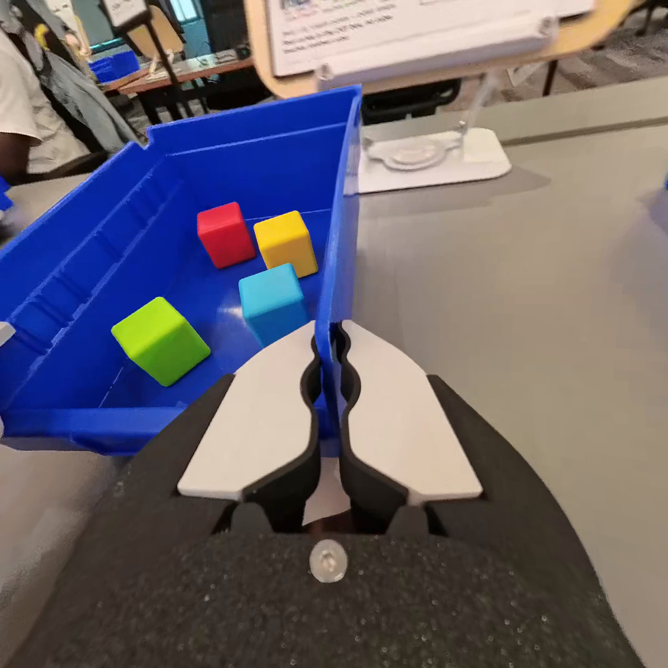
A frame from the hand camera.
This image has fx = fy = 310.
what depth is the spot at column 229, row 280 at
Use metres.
0.297 m
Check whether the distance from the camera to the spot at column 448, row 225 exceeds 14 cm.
yes
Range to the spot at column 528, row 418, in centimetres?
18.7 cm
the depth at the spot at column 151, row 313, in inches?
8.5 in
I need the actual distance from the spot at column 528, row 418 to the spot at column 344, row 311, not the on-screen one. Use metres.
0.131 m
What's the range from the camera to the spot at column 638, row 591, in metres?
0.129 m
